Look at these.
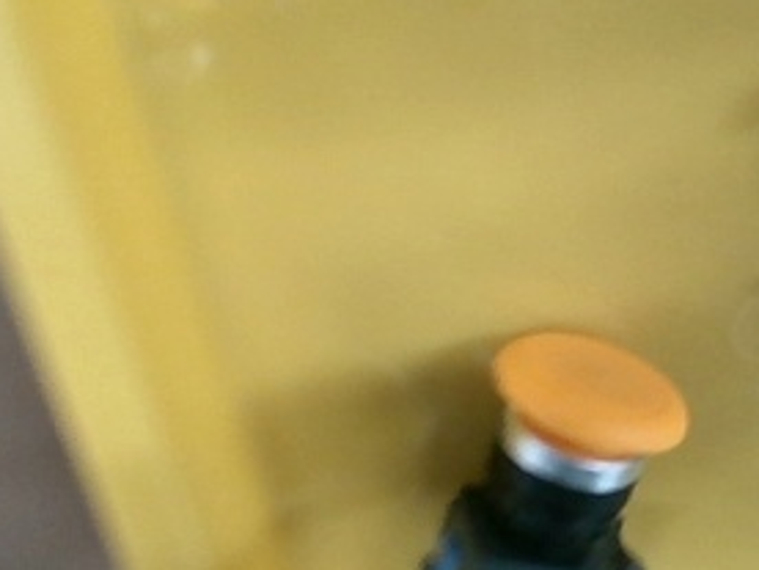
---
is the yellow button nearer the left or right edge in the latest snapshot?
right
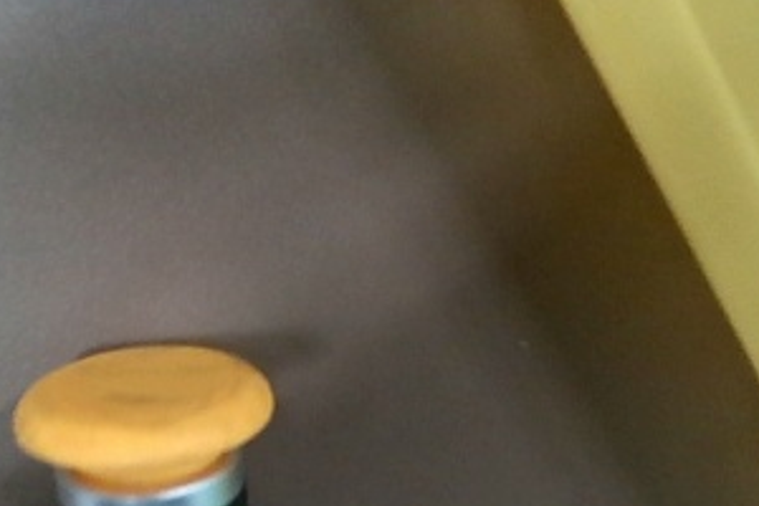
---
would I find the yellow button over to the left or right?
left
